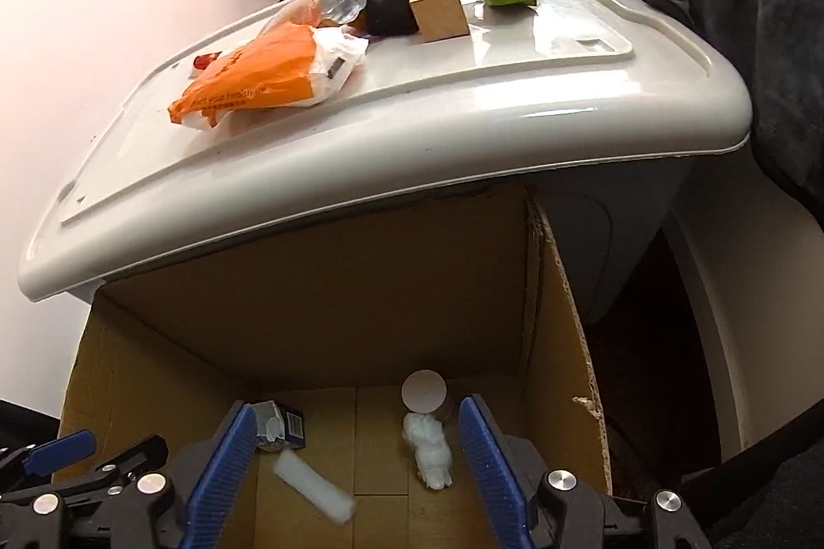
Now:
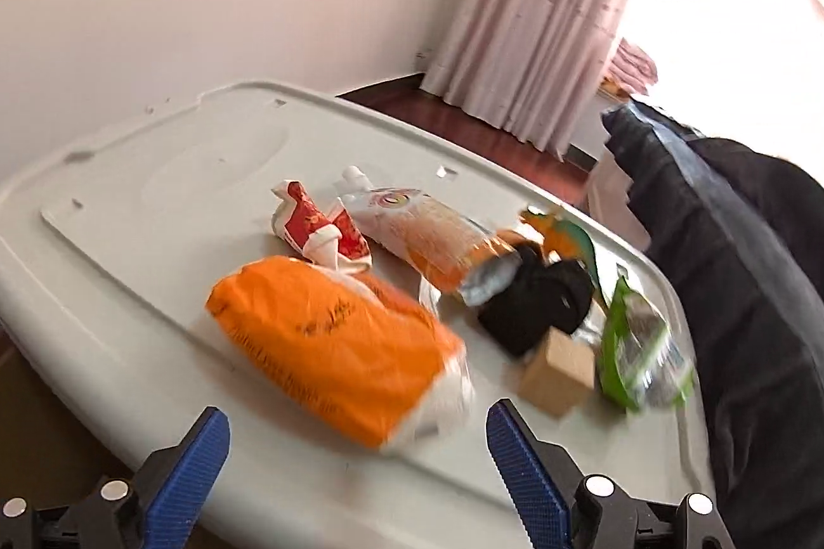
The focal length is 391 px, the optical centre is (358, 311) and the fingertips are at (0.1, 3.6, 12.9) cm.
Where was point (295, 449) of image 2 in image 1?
[274, 144]
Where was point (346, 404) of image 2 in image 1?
[269, 80]
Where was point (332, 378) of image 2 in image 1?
[251, 74]
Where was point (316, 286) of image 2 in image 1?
[220, 60]
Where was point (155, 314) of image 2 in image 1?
[158, 174]
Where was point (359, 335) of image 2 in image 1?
[252, 51]
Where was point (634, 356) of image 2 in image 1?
out of view
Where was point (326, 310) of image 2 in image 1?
[229, 59]
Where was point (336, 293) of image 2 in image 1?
[231, 51]
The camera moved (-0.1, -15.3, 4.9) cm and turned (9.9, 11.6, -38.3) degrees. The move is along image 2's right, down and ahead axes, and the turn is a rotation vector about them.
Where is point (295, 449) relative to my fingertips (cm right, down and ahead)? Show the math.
Same point in image 1: (274, 144)
Lens distortion: too large to triangulate
Estimated depth ≈ 17.3 cm
Right of the camera ≈ -3.0 cm
Down from the camera ≈ 6.5 cm
Offset = (right, down, depth) - fingertips = (-3.0, 6.5, 17.3) - (0.1, 3.6, 12.9) = (-3.1, 2.9, 4.4) cm
If I closed now, would that point be between the fingertips? no
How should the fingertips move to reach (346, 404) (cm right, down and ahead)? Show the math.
Same point in image 1: (269, 80)
Lens distortion: too large to triangulate
Estimated depth ≈ 15.6 cm
Right of the camera = (x - centre x) · depth / focal length = (346 - 358) · 15.6 / 391 = -0.5 cm
Down from the camera = (y - centre y) · depth / focal length = (404 - 311) · 15.6 / 391 = 3.7 cm
Offset = (right, down, depth) - fingertips = (-0.5, 3.7, 15.6) - (0.1, 3.6, 12.9) = (-0.6, 0.1, 2.7) cm
If I closed now, would that point be between the fingertips? no
